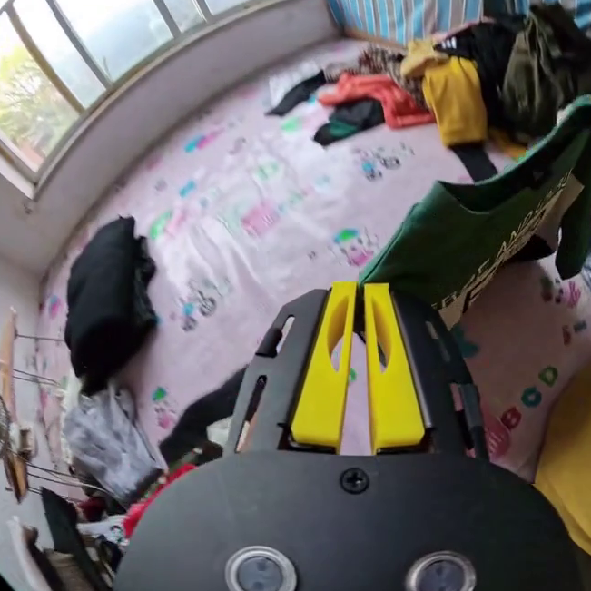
Between the pink mat seen at x=271, y=208 and the spot at x=389, y=79, the distance is 67.4 cm.
Between the spot at x=163, y=418 and the spot at x=396, y=61, the distance is 140.8 cm.
Between the spot at x=280, y=399 and the spot at x=491, y=88, the distance is 104.6 cm.
Between the spot at x=155, y=199 and the spot at x=507, y=391, the distance is 148.5 cm.
In camera coordinates, the spot at x=280, y=399 has a depth of 7.3 cm.
Judging by eye, the spot at x=396, y=61 is 63.2 cm from the camera.
Of the pair the spot at x=155, y=199 and the pink mat seen at x=271, y=208, the one farther out is the spot at x=155, y=199.
In this image, the depth of the spot at x=491, y=88 is roughly 49.1 cm.
